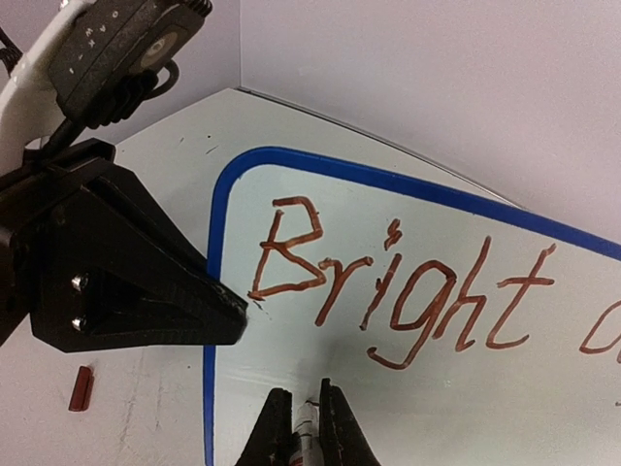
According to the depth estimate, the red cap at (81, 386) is 22.3 centimeters from the camera.
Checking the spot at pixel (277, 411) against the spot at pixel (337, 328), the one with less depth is the spot at pixel (277, 411).
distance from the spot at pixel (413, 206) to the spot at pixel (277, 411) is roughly 7.3 centimeters
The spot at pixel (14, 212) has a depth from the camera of 7.4 centimeters.
